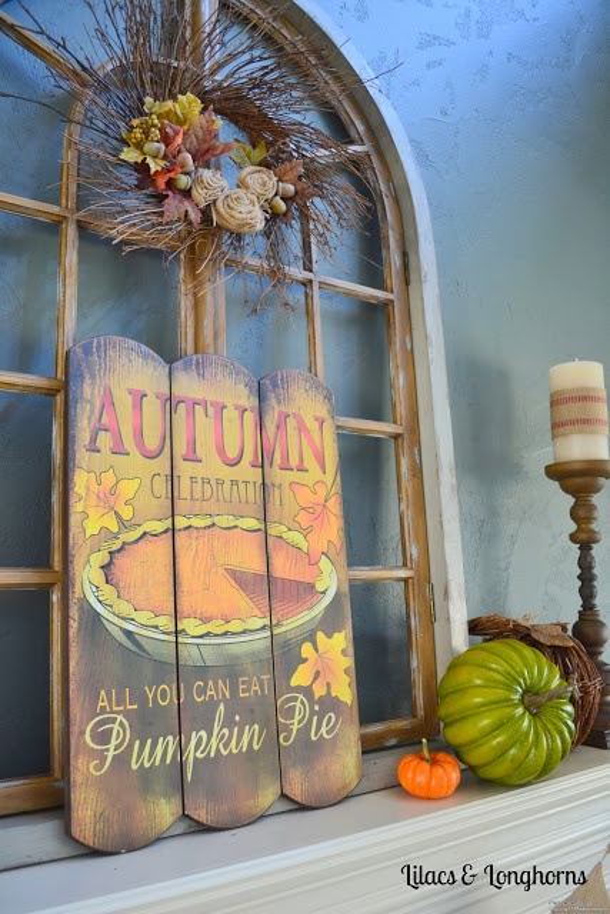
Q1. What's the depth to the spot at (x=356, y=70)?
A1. Roughly 70.4 inches from the viewpoint.

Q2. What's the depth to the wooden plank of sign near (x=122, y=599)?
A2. Roughly 53.8 inches from the viewpoint.

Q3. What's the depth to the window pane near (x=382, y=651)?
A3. Roughly 67.1 inches from the viewpoint.

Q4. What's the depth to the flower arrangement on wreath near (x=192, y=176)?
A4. Roughly 60.3 inches from the viewpoint.

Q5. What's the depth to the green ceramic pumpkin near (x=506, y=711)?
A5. Roughly 58.6 inches from the viewpoint.

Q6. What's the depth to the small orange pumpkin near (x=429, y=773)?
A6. Roughly 58.2 inches from the viewpoint.

